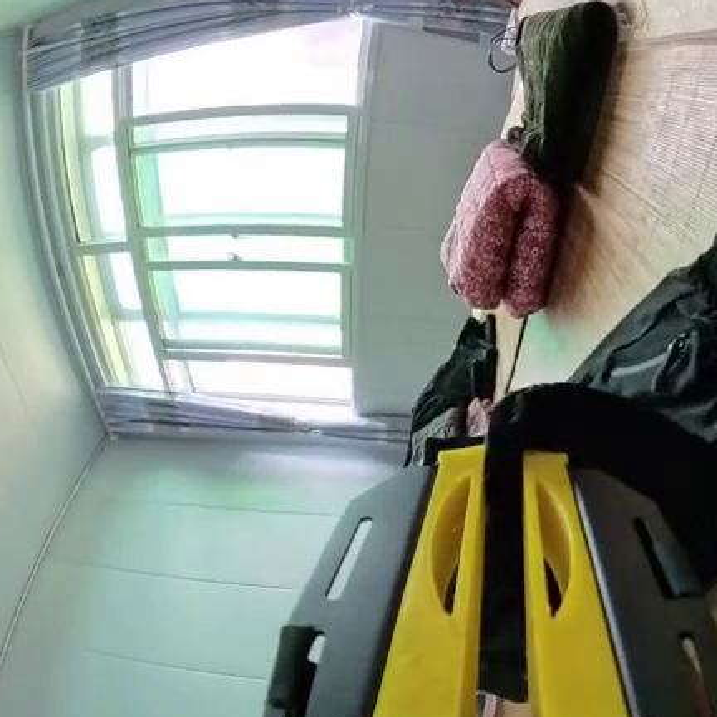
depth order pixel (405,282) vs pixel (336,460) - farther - Pixel (336,460)
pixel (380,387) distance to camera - 4.10 metres
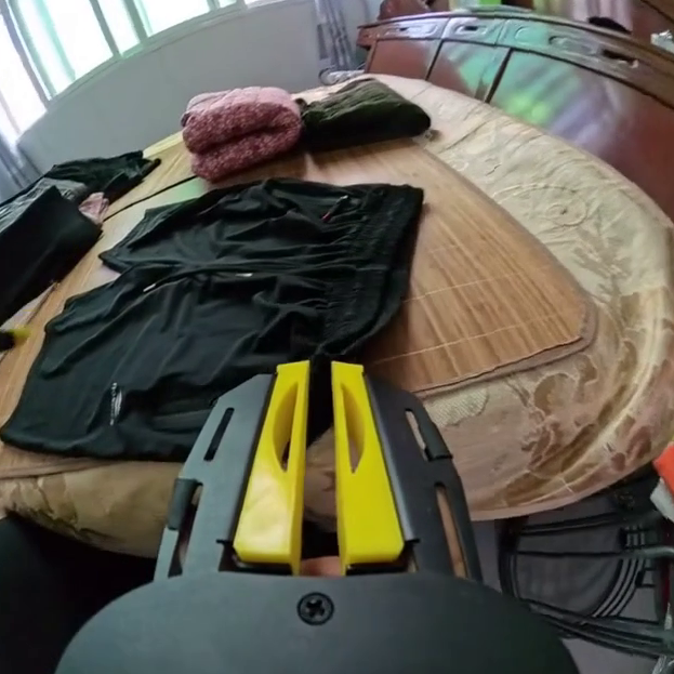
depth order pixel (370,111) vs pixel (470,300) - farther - Pixel (370,111)
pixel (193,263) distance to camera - 0.55 metres
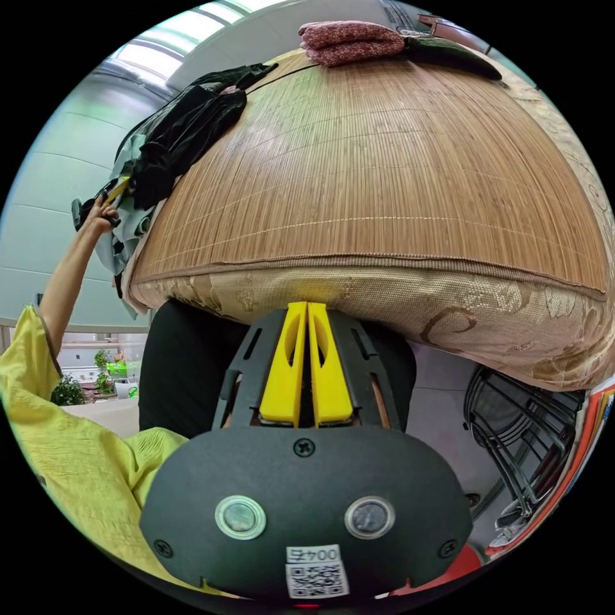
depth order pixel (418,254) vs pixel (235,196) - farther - Pixel (235,196)
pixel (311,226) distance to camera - 0.23 metres
